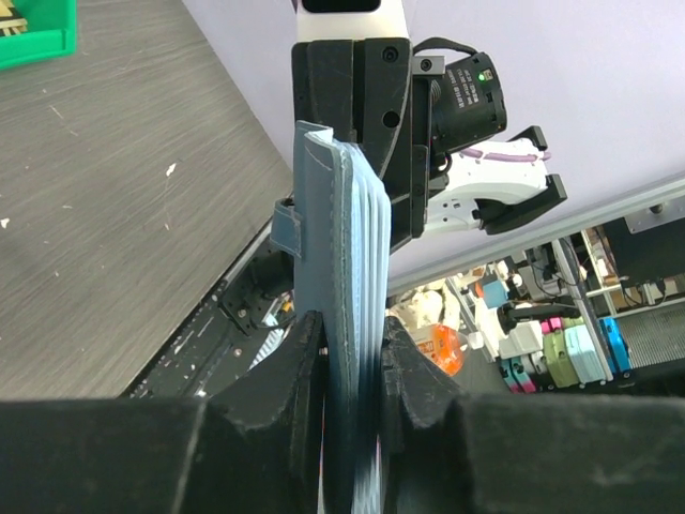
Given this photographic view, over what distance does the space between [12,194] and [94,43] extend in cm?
26.1

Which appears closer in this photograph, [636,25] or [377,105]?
[377,105]

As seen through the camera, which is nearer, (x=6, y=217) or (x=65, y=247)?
(x=6, y=217)

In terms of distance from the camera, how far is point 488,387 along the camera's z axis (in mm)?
4313

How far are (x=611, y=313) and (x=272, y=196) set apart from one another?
501.7cm

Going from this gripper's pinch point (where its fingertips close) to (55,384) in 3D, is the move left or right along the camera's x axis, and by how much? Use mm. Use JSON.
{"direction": "left", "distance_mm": 259}

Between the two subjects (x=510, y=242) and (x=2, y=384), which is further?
(x=510, y=242)

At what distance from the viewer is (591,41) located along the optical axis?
68.8 centimetres

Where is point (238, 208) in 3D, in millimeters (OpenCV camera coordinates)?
(-162, -76, 726)

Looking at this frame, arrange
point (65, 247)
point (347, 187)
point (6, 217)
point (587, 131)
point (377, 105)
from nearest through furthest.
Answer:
1. point (347, 187)
2. point (377, 105)
3. point (6, 217)
4. point (65, 247)
5. point (587, 131)

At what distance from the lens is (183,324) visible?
562mm

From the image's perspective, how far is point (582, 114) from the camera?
0.74m

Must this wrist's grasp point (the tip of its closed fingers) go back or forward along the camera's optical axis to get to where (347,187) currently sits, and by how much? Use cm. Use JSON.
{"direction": "back", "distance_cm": 3.8}

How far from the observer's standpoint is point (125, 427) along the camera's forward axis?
3.3cm

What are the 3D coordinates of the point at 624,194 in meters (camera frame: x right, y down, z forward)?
(0.493, -0.109, 0.791)

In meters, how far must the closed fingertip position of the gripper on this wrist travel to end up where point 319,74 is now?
0.12

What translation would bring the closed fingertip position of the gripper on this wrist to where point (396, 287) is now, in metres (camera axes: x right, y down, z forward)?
(0.116, 0.047, 0.851)

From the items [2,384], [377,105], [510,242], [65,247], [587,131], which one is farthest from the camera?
[510,242]

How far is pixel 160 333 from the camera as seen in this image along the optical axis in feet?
1.73

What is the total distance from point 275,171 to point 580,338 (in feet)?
14.45

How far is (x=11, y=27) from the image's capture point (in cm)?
48.8

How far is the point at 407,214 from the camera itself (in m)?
0.24

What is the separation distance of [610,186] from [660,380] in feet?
15.11

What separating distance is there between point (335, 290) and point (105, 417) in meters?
0.08

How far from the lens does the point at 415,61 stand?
0.23 meters

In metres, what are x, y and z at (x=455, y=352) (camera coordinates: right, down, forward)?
(0.215, 0.182, 0.873)

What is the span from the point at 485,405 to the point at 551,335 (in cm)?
501.6
